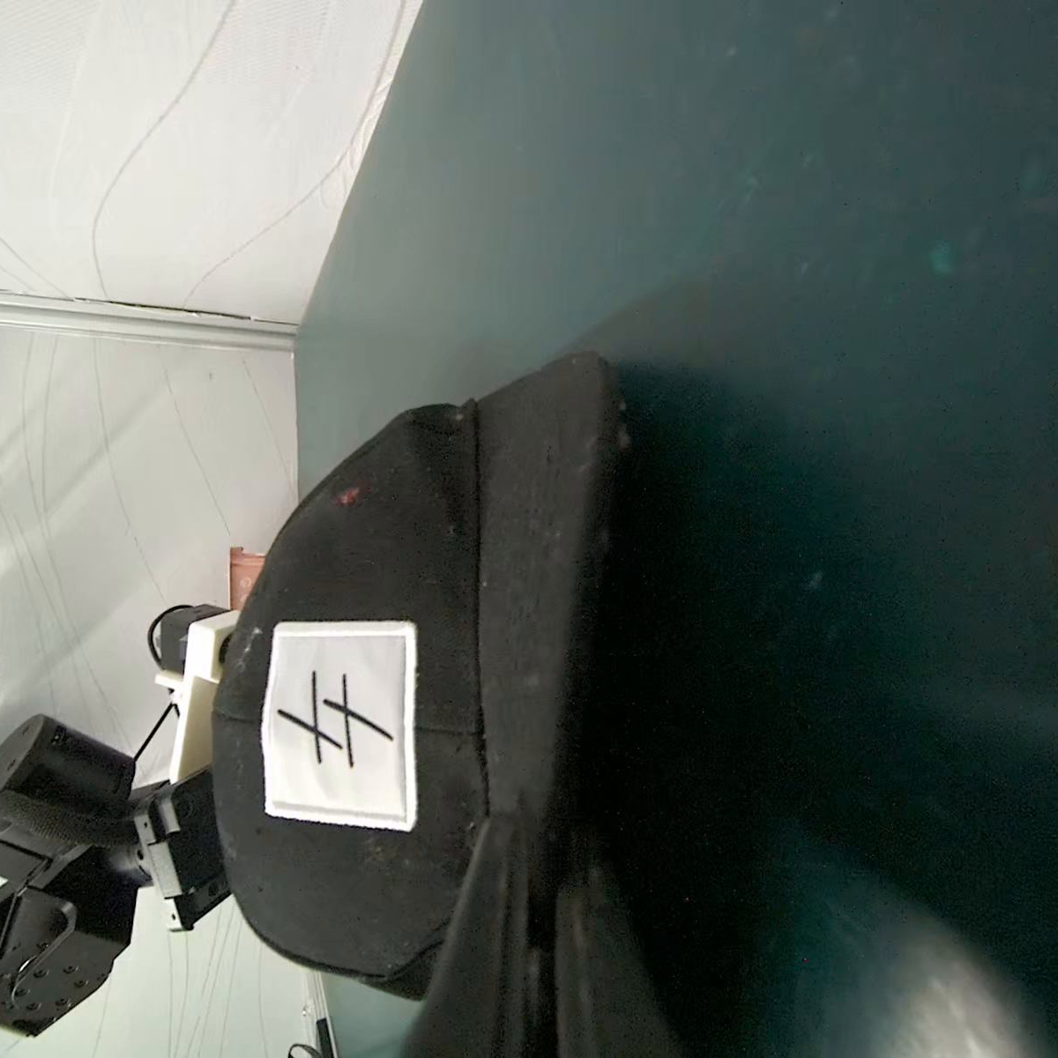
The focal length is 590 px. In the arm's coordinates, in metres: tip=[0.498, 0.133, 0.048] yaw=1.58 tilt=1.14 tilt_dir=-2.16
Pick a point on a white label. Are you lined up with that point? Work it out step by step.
White label: pixel (345, 666)
Where the gripper would land, going straight down: (701, 810)
Offset right in the picture ≈ -0.063 m
Offset up in the picture ≈ 0.020 m
Picture right, in the arm's axes = (cos(yaw), sin(yaw)) = (cos(1.58), sin(1.58)) = (-0.009, 1.000)
Picture up, in the arm's axes = (-sin(yaw), cos(yaw)) = (-1.000, -0.009)
Move = offset right · picture right + offset up · picture up = -0.063 · (-0.009, 1.000) + 0.020 · (-1.000, -0.009) = (-0.019, -0.063) m
New position = tip + move = (0.498, 0.133) + (-0.019, -0.063) = (0.479, 0.070) m
Distance to move = √((-0.019)² + (-0.063)²) = 0.066 m
Lined up (within 0.02 m)? 0.066 ≥ 0.02, so no
